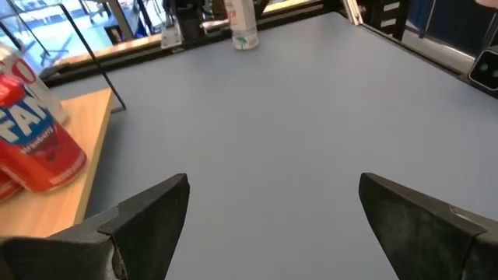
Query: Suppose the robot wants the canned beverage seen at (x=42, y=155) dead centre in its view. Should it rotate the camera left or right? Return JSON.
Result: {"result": "left"}
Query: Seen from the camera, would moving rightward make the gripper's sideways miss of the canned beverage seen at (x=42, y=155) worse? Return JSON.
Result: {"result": "yes"}
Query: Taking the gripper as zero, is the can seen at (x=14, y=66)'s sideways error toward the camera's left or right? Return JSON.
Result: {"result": "left"}
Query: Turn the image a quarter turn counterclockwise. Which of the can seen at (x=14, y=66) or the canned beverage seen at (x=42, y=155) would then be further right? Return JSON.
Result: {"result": "the canned beverage"}
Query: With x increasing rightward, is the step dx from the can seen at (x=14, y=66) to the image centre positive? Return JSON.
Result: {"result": "yes"}
